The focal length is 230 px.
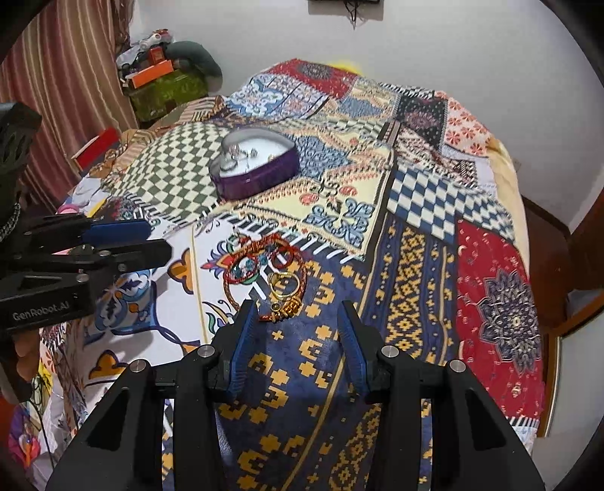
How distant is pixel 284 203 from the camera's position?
19.5 centimetres

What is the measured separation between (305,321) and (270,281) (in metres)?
0.04

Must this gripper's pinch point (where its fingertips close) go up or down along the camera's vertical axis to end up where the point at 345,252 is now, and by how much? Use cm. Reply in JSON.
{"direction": "up", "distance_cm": 3.5}

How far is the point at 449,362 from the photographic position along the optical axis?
0.07m

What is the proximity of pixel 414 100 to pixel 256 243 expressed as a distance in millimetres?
654

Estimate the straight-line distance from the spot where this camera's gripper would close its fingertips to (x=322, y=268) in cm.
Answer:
4.1

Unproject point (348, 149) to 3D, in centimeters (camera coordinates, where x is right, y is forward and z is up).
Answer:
(7.3, 28.7, 13.4)

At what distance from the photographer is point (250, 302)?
0.375 ft

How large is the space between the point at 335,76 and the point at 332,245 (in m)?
0.65

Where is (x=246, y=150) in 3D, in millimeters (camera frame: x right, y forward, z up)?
(-57, 260, 120)

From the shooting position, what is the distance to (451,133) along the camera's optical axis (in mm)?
421

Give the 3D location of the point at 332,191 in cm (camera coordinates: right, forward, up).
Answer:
(3.4, 20.7, 5.4)

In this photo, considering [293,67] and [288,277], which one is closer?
[288,277]

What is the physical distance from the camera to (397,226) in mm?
201

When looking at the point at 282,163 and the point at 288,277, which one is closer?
the point at 288,277

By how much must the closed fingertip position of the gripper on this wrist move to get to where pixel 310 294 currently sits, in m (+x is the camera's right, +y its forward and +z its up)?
(0.009, 0.018, 0.008)

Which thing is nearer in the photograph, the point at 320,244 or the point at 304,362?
the point at 304,362

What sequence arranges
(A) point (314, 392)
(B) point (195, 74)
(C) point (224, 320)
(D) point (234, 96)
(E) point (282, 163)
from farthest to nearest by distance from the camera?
(B) point (195, 74), (D) point (234, 96), (E) point (282, 163), (C) point (224, 320), (A) point (314, 392)

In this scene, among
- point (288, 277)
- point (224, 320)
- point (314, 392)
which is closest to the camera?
point (314, 392)

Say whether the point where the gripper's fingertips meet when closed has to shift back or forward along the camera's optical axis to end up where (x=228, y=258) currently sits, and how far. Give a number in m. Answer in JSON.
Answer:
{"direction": "forward", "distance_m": 0.036}

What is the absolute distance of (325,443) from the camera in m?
0.08

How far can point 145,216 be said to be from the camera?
0.24 m

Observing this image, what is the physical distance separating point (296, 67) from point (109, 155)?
815 millimetres

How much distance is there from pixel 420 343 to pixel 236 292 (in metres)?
0.12

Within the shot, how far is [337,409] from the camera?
9.3cm

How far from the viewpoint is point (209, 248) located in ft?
0.56

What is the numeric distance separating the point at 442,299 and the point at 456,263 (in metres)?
0.05
